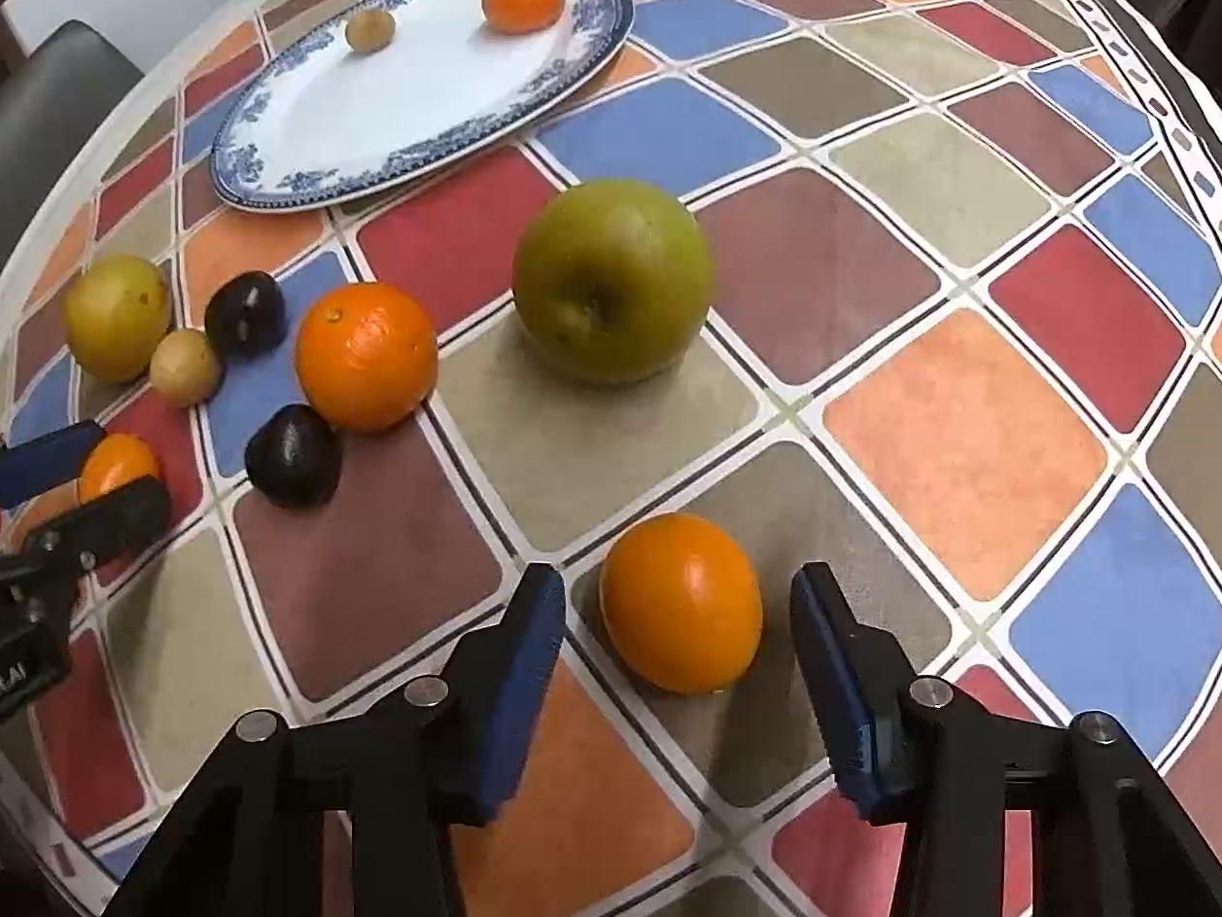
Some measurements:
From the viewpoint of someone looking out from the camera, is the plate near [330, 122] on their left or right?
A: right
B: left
B
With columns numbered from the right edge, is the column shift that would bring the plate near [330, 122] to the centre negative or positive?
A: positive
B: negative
B
